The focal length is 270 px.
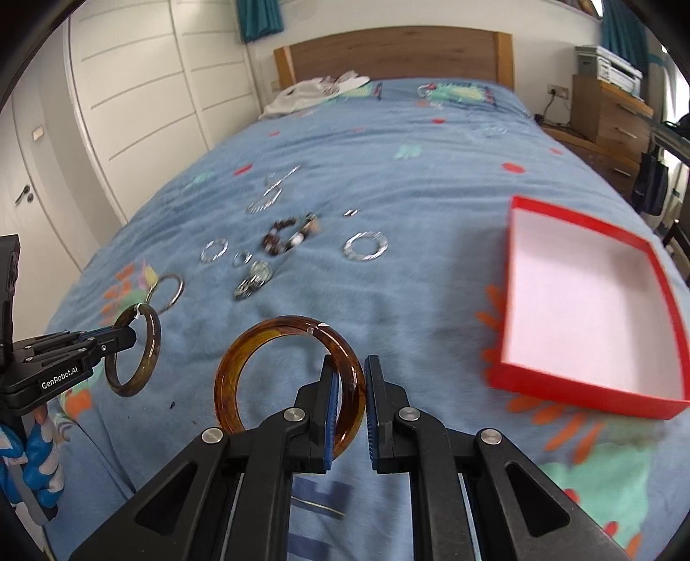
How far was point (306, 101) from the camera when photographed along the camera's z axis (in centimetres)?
111.3

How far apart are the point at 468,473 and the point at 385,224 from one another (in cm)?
25.5

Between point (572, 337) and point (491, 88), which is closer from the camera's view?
point (572, 337)

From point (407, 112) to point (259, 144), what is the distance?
504mm

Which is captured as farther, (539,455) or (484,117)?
(484,117)

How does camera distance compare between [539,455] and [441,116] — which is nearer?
[539,455]

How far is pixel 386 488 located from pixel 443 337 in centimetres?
11.0

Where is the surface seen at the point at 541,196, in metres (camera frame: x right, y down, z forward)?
(0.273, -0.140, 0.292)

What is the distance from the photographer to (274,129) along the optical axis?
0.855m

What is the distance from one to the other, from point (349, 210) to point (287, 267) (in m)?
0.108

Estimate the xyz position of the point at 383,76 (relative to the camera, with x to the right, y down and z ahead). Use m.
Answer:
(0.204, -1.367, 1.246)

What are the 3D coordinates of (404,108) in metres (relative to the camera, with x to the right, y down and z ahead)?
(0.203, -0.705, 0.815)

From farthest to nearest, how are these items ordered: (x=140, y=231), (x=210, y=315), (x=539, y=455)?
(x=140, y=231)
(x=210, y=315)
(x=539, y=455)

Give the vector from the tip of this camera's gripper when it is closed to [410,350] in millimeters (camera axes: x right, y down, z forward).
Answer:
(40, 2, 49)

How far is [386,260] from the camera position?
24.2 cm

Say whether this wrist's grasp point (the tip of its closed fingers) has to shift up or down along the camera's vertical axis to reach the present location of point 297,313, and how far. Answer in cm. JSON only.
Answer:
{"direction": "up", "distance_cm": 2.0}

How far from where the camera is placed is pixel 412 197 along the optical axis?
31.6cm

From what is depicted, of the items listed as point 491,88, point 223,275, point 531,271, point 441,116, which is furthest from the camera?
point 491,88

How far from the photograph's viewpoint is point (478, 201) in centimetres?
29.8

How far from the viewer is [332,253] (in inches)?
10.25

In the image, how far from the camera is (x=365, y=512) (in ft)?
0.382

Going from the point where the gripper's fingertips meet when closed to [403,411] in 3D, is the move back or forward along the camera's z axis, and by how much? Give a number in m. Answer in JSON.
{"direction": "back", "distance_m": 0.051}

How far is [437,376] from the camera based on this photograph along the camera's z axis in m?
0.164

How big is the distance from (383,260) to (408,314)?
0.216 ft

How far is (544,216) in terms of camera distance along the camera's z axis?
22.5 centimetres

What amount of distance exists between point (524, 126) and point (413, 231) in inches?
33.05

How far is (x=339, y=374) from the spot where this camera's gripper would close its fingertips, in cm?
2.1
